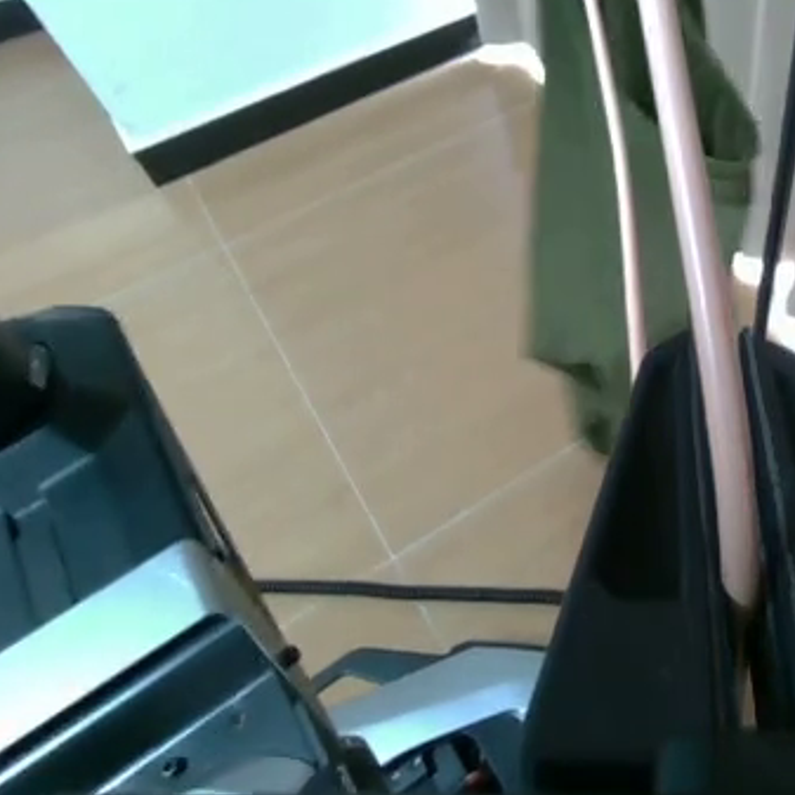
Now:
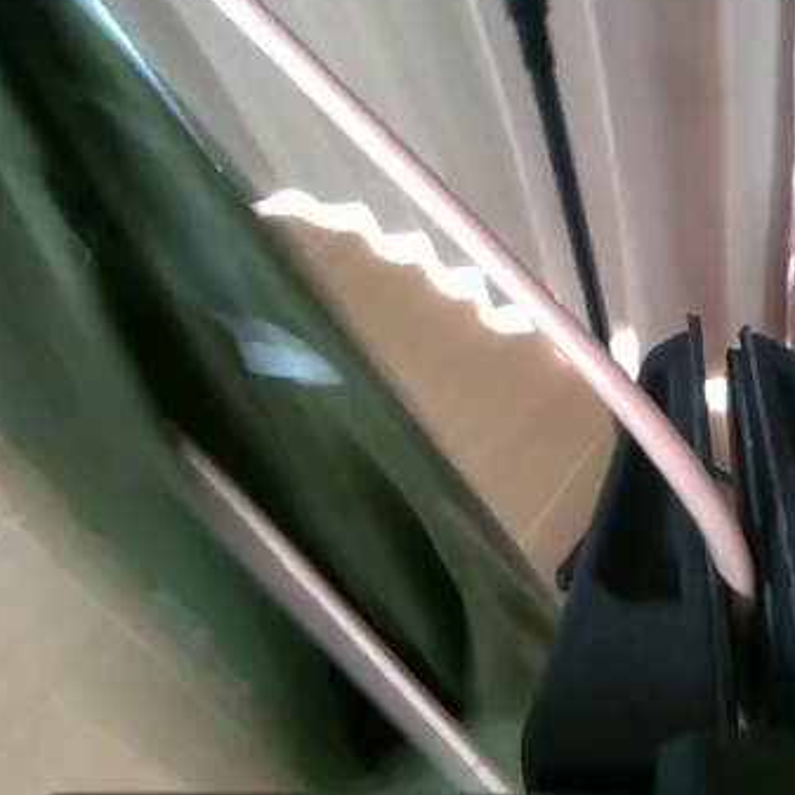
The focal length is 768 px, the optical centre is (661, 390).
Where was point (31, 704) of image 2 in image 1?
[197, 392]
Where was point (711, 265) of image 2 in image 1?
out of view
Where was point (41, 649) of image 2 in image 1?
[216, 354]
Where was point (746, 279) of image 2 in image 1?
out of view
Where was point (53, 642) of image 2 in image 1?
[226, 351]
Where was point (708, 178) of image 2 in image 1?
out of view
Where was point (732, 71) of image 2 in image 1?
out of view
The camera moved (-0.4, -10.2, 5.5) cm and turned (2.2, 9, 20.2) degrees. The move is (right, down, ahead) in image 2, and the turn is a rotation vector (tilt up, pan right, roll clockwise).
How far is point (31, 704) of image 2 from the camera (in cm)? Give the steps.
In image 1: (197, 392)
Lens distortion: too large to triangulate
Depth by eye ≈ 113.2 cm
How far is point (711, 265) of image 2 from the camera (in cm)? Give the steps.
In image 1: out of view, so can't triangulate
Depth by eye ≈ 103.5 cm
